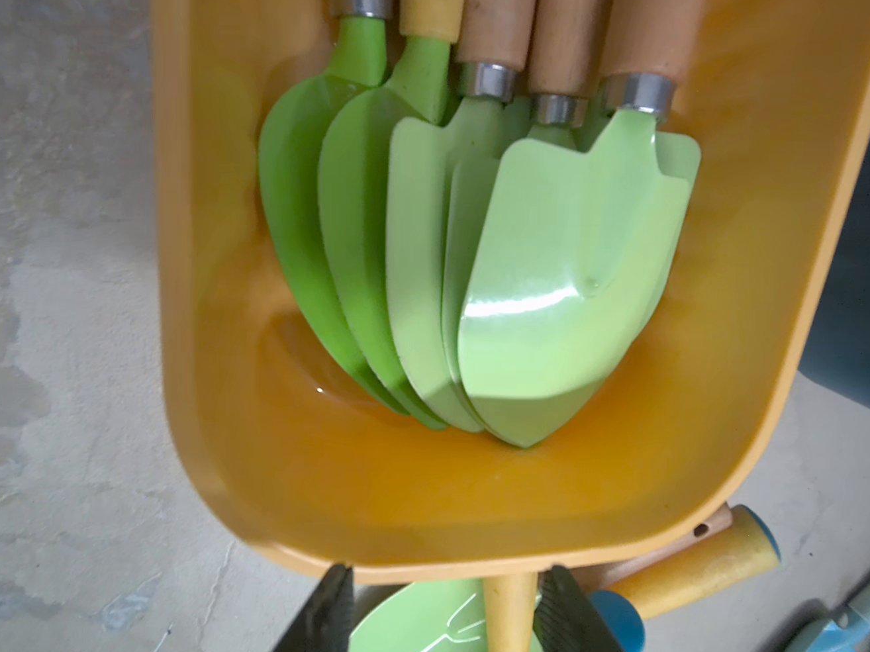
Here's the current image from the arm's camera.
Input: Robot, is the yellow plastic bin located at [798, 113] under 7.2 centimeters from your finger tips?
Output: No.
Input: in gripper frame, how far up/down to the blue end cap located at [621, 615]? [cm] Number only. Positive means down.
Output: 8.0
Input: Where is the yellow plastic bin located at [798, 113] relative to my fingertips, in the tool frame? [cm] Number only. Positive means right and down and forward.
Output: 9.3, -8.5, 7.3
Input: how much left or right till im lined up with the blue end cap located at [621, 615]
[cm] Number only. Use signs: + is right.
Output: 6.2
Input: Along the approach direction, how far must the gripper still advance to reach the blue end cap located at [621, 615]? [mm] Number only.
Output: 46
